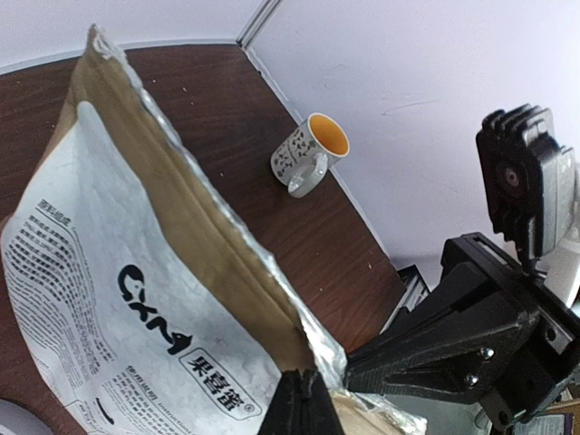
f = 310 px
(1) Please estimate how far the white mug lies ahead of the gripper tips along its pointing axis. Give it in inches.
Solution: 16.5 in
